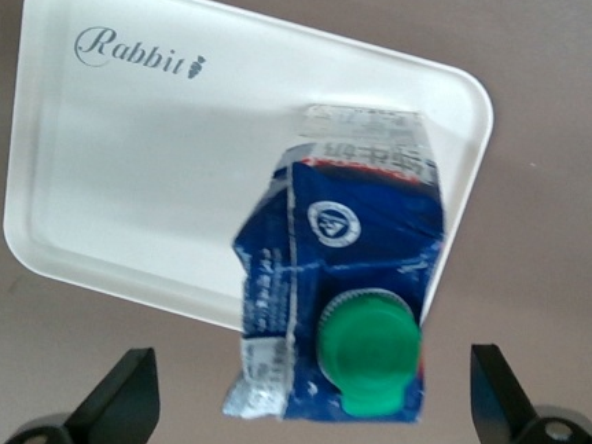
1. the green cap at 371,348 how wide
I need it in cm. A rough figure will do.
Approx. 3cm.
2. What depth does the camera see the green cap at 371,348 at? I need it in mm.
Approx. 157mm.
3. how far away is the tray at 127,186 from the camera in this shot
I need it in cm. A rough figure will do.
Approx. 37cm.
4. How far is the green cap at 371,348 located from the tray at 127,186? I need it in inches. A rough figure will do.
Approx. 11in.
